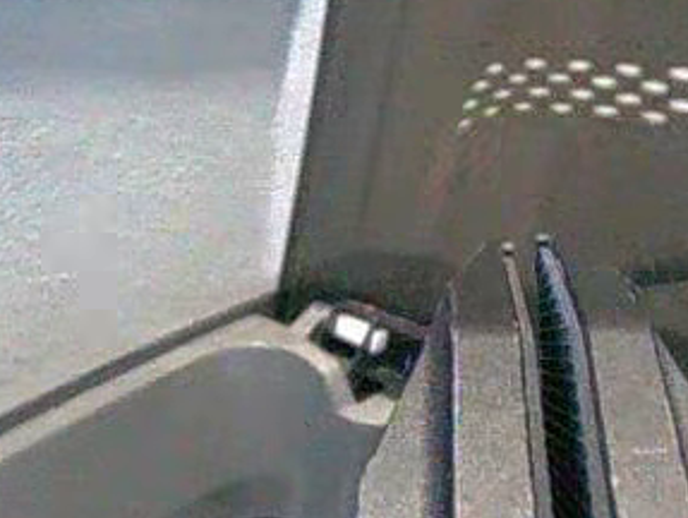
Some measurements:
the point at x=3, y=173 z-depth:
55.7 cm
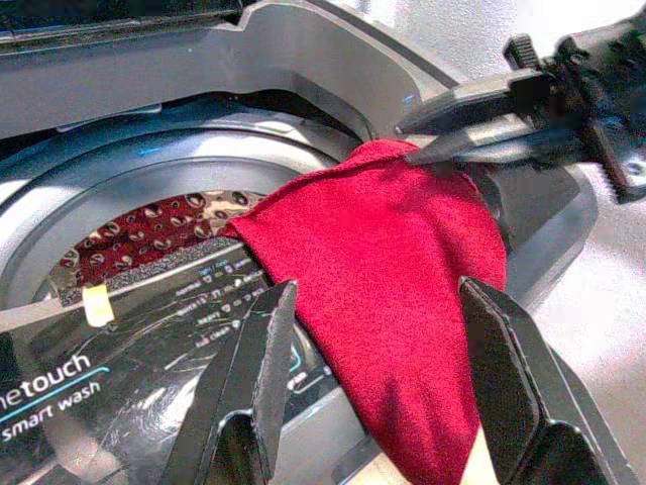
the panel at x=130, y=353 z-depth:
15.1 cm
